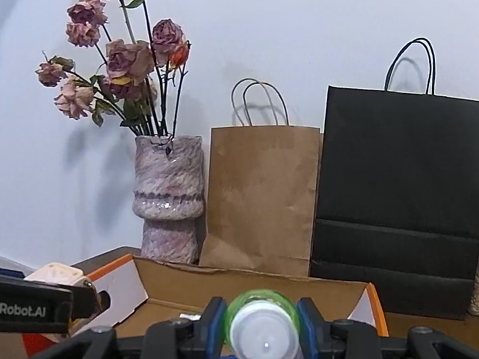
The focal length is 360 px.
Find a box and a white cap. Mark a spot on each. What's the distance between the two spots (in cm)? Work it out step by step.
Box: pixel (176, 289), depth ≈ 48.7 cm
White cap: pixel (261, 333), depth ≈ 12.8 cm
Offset across the image ≈ 13.3 cm
Depth offset = 48.7 - 12.8 = 35.9 cm
Straight-line distance = sqrt(offset across the image^2 + depth offset^2) = sqrt(13.3^2 + 35.9^2) = 38.3 cm
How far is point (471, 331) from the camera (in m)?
0.442
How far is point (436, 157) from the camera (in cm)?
46.7
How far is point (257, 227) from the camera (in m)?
0.613
